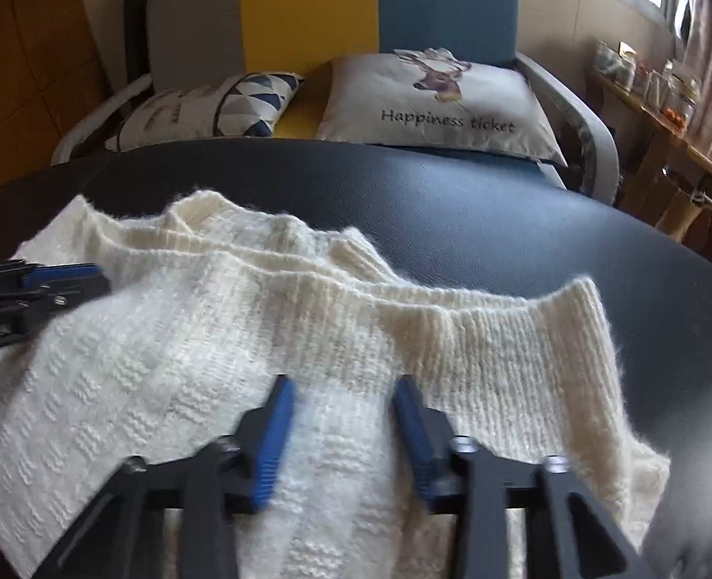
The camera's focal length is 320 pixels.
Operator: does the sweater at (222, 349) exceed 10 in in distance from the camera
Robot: No.
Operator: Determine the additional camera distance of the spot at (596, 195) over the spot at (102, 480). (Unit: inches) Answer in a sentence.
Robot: It's 13.0 in deeper.
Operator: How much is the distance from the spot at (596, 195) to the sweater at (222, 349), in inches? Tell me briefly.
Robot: Looks like 22.4 in.
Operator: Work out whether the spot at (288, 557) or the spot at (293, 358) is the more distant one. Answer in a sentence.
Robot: The spot at (293, 358), it's more distant.
